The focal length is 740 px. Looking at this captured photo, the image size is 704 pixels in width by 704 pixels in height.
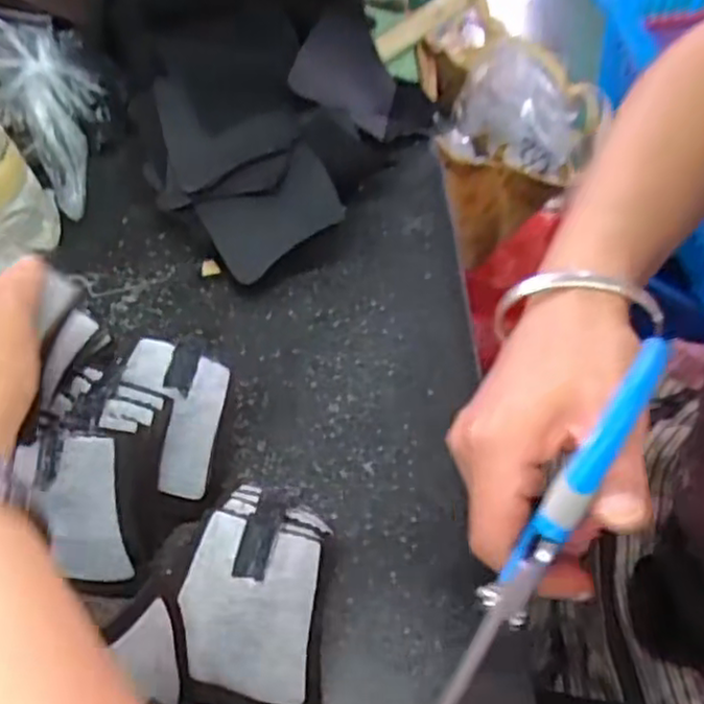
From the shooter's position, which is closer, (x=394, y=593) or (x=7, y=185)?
(x=394, y=593)

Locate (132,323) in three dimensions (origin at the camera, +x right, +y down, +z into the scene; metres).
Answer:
(-0.133, -0.017, 0.432)

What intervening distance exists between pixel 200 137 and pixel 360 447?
222 mm

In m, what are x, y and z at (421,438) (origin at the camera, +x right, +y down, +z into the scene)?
(0.034, 0.045, 0.393)

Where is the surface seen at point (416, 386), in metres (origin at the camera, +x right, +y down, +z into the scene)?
(0.033, 0.019, 0.415)

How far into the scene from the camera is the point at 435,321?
0.445 metres

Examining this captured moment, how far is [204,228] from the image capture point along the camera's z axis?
449 millimetres

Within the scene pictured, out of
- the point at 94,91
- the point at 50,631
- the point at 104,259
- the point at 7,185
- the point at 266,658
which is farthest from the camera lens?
the point at 94,91

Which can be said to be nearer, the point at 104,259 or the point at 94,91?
the point at 104,259

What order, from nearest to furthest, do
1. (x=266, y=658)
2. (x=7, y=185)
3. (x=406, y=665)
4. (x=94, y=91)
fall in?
(x=266, y=658), (x=406, y=665), (x=7, y=185), (x=94, y=91)

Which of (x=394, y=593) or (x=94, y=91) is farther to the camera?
(x=94, y=91)

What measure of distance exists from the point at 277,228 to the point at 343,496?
0.172 m

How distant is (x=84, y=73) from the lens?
507 mm

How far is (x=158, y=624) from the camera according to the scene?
275mm

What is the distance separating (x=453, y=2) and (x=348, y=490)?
0.545 metres

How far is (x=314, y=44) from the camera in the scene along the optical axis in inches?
19.38

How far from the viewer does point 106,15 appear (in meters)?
0.534

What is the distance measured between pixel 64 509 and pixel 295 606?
0.346 ft

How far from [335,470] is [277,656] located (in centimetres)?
10.7

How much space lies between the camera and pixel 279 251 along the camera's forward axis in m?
0.442

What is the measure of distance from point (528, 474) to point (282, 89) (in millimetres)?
316

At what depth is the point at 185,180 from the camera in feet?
1.503

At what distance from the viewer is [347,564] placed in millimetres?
350
